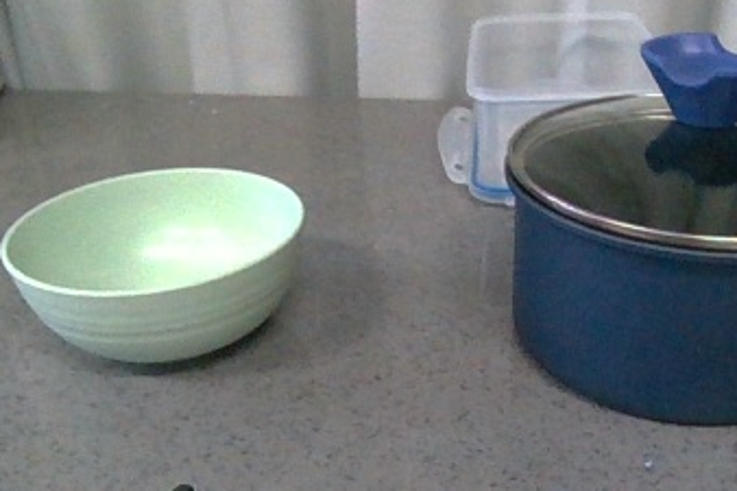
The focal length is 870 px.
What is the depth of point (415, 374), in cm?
39.7
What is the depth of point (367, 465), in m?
0.343
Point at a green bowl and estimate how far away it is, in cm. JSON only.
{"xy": [151, 267], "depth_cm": 45.9}
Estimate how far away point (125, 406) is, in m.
0.375
